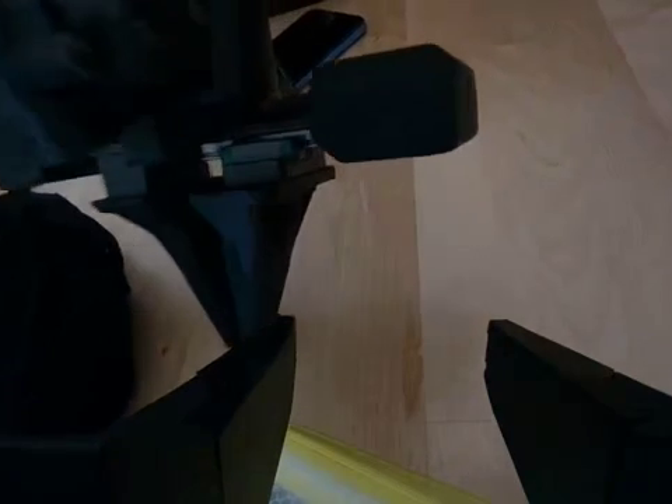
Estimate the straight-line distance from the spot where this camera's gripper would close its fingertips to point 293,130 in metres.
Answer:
0.08

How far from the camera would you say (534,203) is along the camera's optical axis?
0.23m

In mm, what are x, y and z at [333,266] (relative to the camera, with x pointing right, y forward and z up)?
(-1, 253, -8)

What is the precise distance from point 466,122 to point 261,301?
4.08 inches

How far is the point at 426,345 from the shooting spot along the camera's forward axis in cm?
21.0

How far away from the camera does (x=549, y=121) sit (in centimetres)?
26.0

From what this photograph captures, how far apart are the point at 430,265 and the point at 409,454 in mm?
92

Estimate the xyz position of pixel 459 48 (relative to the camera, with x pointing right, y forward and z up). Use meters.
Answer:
(0.089, 0.325, 0.146)

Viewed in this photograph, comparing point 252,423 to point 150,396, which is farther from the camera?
point 150,396

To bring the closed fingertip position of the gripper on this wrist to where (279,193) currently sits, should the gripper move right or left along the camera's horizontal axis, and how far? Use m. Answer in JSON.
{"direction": "left", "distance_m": 0.030}

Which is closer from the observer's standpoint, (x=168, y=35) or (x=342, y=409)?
(x=168, y=35)

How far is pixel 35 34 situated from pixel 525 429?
132mm

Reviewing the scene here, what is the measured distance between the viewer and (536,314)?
0.20m

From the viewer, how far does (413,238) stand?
0.804ft

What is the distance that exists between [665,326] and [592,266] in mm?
37

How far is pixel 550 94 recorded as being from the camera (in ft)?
0.89

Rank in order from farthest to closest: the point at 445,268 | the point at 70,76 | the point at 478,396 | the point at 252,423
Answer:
the point at 445,268 > the point at 478,396 > the point at 70,76 > the point at 252,423

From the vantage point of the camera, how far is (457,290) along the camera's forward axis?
22.0 centimetres

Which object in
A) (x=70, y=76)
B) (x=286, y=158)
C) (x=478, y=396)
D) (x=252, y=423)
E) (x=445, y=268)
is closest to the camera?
(x=252, y=423)

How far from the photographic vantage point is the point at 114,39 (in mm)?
101

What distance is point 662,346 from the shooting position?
177 millimetres

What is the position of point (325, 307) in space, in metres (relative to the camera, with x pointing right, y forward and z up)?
(-0.006, 0.240, -0.029)

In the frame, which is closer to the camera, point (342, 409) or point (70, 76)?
point (70, 76)

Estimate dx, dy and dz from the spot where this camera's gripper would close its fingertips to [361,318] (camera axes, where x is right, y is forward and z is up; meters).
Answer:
(0.002, 0.119, -0.013)

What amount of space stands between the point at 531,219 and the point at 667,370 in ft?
0.29

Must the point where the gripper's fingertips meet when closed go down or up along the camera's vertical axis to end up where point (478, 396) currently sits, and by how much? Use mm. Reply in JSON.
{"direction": "down", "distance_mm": 41}

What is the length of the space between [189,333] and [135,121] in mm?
170
